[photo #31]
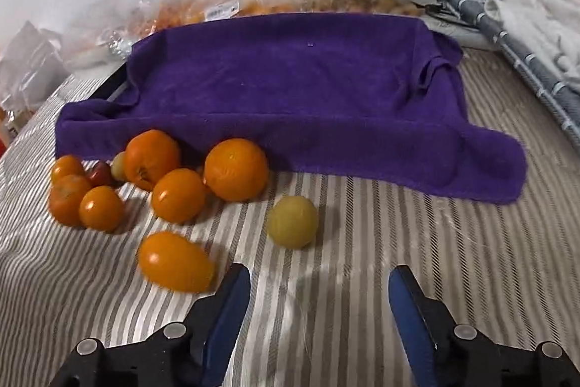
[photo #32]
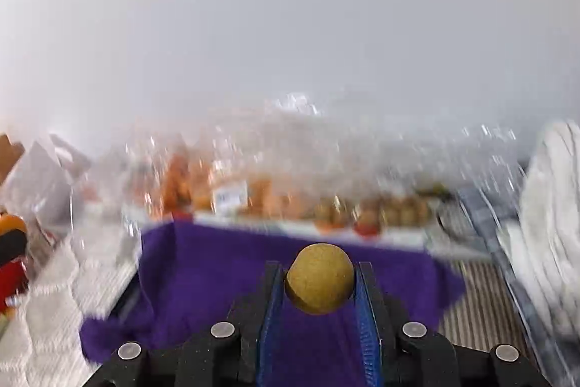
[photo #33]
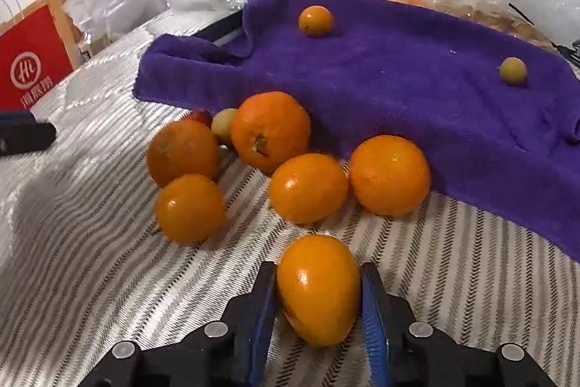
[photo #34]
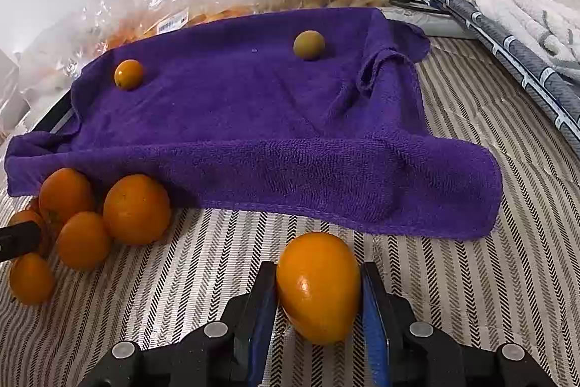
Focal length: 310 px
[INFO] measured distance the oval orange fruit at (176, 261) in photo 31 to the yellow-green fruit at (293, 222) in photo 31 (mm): 61
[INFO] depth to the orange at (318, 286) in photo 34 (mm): 96
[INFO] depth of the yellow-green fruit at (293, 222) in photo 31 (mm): 152
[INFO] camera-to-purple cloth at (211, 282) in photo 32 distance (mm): 330
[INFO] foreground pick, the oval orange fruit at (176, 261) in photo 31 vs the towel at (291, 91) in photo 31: oval orange fruit
